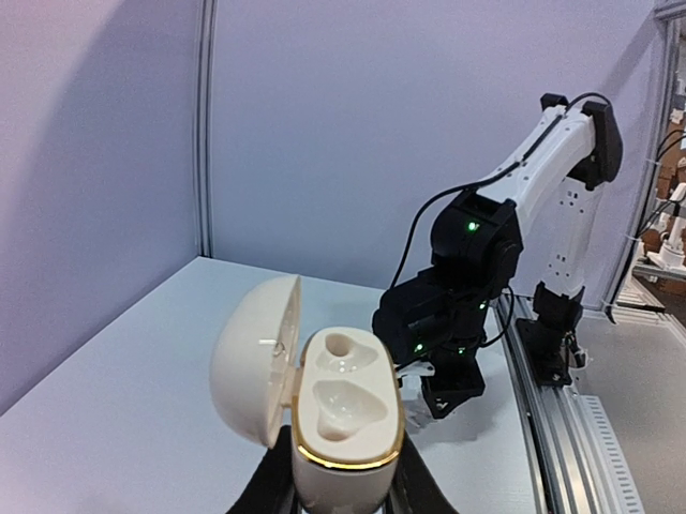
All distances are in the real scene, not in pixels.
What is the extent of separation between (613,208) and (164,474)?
949mm

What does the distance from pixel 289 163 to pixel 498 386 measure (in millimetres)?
611

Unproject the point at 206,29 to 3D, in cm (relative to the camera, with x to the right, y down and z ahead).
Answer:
(-30.6, -51.0, 69.0)

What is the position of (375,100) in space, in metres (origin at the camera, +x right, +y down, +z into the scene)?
(0.073, -0.310, 0.698)

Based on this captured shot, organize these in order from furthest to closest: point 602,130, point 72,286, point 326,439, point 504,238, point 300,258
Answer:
1. point 300,258
2. point 72,286
3. point 602,130
4. point 504,238
5. point 326,439

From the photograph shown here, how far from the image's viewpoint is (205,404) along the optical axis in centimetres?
44.4

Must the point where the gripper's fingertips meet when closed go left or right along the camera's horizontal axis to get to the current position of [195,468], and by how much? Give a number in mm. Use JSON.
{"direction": "left", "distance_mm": 167}

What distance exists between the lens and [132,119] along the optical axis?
1.847ft

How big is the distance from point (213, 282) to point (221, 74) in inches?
18.61

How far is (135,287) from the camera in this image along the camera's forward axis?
656 mm

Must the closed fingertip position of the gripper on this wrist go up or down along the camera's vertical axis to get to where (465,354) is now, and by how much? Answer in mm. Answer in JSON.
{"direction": "down", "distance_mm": 59}

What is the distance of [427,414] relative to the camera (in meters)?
0.456

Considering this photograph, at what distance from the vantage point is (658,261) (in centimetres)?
101.3

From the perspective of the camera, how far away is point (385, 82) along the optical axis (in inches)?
26.79

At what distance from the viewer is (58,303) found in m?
0.454

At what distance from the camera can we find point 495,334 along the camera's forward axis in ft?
2.126

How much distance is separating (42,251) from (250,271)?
47.0 centimetres

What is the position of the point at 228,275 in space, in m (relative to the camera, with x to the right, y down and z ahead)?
(-0.249, 0.053, 0.790)

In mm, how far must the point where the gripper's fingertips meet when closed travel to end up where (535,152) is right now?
356

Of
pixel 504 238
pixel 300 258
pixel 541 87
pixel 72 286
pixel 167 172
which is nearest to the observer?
pixel 504 238

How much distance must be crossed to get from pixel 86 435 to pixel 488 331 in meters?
0.688

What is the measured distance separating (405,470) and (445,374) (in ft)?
1.126

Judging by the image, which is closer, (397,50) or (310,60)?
(397,50)

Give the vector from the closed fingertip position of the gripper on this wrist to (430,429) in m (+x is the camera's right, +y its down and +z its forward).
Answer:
(0.120, 0.184, 0.343)

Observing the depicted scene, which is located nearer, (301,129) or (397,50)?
(397,50)

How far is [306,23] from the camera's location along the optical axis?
0.662 m

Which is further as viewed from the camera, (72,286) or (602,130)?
(72,286)
